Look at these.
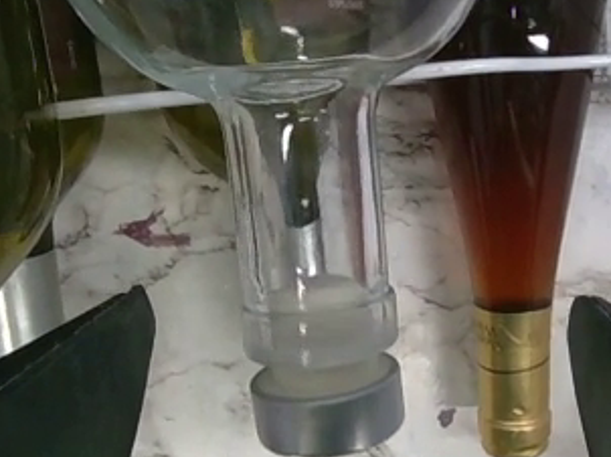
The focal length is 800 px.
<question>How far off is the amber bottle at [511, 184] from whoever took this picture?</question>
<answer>10.8 inches</answer>
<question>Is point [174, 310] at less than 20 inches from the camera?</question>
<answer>yes</answer>
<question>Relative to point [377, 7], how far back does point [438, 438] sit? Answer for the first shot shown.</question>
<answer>7.9 inches</answer>
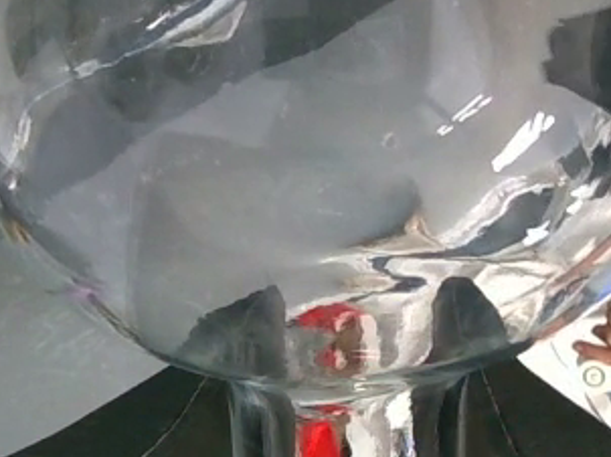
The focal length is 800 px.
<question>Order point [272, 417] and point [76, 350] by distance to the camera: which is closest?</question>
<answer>point [272, 417]</answer>
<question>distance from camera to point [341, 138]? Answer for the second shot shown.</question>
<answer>2.6 inches</answer>
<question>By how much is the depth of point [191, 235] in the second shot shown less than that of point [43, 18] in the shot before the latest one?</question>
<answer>3.9 inches</answer>
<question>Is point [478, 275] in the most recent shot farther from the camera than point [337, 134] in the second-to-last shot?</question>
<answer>no</answer>
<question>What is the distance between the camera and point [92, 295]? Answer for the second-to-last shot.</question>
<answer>12.6 inches</answer>
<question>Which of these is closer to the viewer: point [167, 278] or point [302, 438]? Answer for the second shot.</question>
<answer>point [167, 278]</answer>
